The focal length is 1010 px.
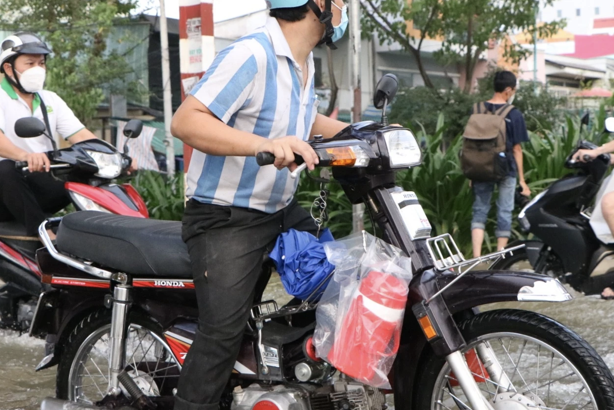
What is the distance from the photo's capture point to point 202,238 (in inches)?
131

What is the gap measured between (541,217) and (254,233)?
131 inches

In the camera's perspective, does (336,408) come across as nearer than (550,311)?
Yes

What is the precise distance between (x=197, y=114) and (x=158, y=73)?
2808 centimetres

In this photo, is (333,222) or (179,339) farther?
(333,222)

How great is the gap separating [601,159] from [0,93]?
3.60m

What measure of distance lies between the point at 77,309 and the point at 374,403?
1270 millimetres

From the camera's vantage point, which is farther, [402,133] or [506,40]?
[506,40]

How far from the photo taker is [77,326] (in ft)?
13.0

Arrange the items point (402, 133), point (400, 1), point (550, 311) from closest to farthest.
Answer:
point (402, 133) → point (550, 311) → point (400, 1)

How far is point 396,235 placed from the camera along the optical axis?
323 centimetres

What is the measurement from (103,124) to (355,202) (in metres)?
29.1

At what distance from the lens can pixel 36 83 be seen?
5.67 meters

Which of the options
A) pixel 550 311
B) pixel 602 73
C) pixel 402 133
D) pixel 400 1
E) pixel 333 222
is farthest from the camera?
pixel 602 73

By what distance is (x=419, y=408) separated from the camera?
330 cm

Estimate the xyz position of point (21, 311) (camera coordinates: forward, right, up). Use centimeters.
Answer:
(554, -158, -59)

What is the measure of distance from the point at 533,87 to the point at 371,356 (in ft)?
97.4

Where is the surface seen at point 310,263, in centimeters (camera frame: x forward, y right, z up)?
(325, 1, -19)

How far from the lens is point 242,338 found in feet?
11.2

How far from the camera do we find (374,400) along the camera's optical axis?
11.2 feet

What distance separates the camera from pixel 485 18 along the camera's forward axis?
93.1 ft

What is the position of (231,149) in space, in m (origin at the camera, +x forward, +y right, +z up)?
(3.05, -0.23, 0.17)

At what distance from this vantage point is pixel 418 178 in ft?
29.5
